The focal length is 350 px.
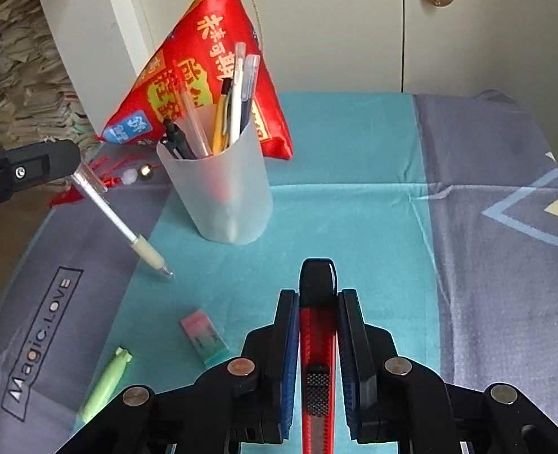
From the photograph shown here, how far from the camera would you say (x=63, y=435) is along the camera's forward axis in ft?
0.639

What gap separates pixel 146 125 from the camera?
32.2 cm

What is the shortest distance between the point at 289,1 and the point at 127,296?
0.534 m

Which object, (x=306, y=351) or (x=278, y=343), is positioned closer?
(x=278, y=343)

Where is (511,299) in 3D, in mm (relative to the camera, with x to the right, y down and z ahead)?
(167, 56, 207)

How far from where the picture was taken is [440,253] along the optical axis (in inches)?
9.66

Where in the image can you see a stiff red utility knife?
[317,378]

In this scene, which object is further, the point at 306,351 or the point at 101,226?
the point at 101,226

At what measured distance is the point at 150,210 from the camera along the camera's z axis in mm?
337

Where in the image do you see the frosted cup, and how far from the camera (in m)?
(221, 186), 0.239 m

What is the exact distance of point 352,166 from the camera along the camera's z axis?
32.4cm

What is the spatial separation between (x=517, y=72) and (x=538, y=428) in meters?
0.664

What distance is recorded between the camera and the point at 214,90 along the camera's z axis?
0.989 feet

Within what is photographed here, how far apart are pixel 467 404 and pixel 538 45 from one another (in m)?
0.655

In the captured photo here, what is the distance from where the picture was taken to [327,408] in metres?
0.108

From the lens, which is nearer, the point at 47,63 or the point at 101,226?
the point at 101,226

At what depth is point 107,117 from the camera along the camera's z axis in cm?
77.2

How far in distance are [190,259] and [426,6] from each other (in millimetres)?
531

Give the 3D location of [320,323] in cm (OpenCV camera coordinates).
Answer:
(1.3, 3.2, 11.0)
